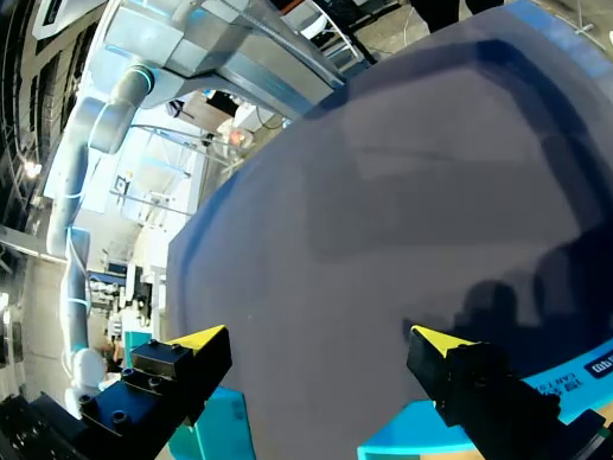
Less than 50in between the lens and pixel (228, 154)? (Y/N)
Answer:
N.
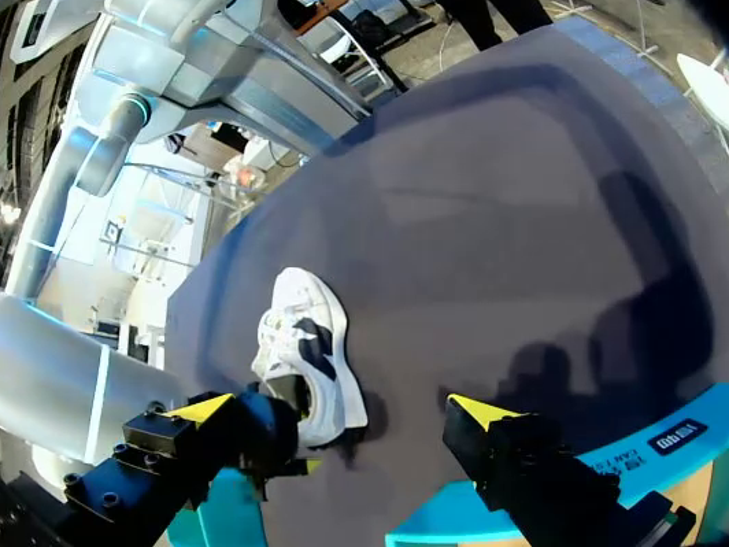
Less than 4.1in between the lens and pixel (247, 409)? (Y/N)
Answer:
N.
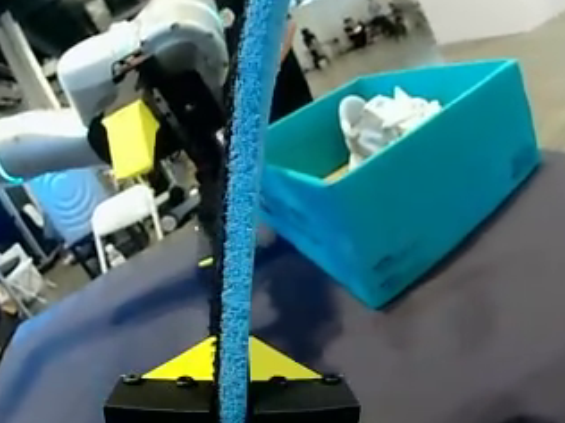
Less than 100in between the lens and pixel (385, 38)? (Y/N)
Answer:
N.
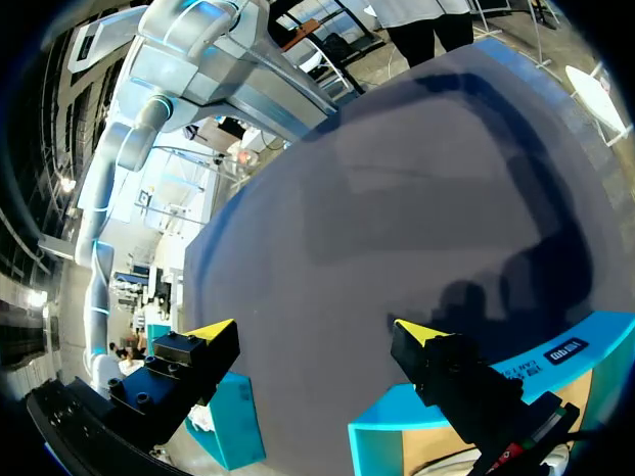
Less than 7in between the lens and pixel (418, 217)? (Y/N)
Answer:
N.
